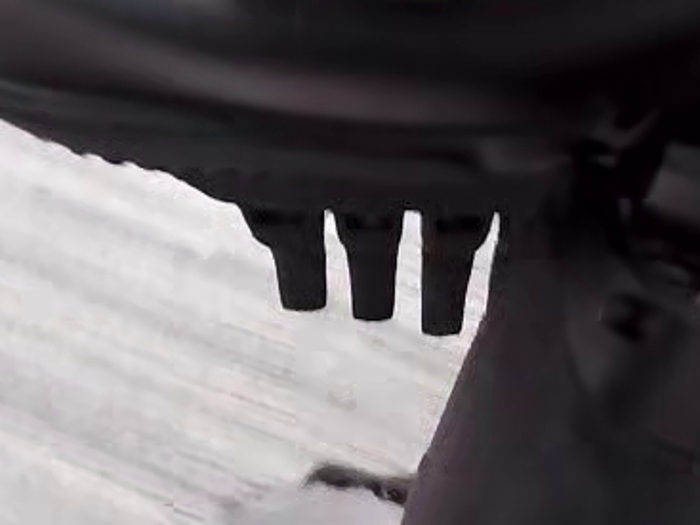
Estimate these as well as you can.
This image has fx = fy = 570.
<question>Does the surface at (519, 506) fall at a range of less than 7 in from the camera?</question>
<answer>Yes</answer>
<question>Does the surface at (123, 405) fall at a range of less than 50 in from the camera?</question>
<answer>Yes</answer>
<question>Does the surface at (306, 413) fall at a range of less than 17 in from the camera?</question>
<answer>No</answer>
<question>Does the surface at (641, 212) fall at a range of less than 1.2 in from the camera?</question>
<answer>No</answer>
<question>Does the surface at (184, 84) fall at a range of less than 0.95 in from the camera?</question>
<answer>No</answer>
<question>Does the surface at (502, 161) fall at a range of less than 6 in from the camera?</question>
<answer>Yes</answer>
